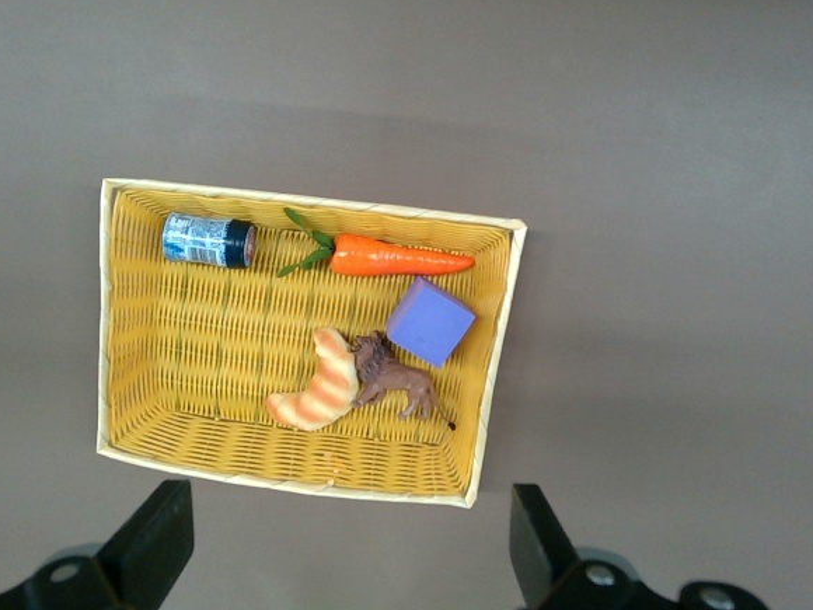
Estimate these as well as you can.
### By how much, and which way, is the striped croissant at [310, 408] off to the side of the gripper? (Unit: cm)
Left 7.1 cm

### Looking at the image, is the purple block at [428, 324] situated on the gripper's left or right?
Right

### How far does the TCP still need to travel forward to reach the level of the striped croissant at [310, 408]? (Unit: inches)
15.3 in

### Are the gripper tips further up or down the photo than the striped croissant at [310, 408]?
Down

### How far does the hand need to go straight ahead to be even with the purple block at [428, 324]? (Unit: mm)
355 mm

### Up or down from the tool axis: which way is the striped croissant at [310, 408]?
Down

